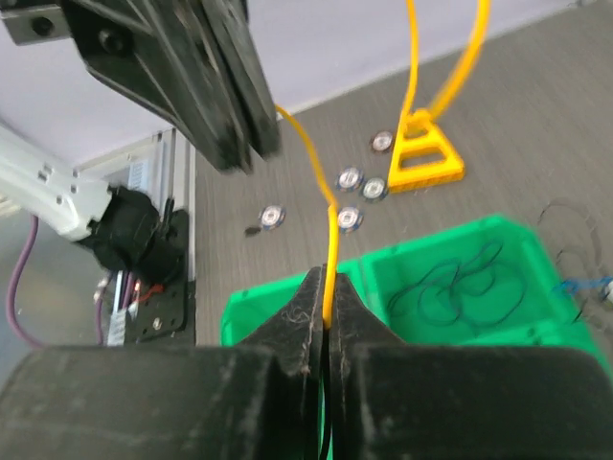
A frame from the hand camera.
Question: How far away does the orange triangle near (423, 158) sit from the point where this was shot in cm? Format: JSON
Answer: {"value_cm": 55.0}

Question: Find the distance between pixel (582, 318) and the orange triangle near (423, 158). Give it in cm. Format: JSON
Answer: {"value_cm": 27.2}

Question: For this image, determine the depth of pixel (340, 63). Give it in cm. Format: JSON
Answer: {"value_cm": 71.8}

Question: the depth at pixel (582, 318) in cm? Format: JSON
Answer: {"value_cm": 38.2}

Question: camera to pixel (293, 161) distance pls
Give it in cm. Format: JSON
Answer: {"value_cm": 63.8}

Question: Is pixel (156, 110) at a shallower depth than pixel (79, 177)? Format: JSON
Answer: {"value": true}

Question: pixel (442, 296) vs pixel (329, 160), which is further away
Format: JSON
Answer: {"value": "pixel (329, 160)"}

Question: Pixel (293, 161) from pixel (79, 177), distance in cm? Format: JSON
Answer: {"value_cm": 28.9}

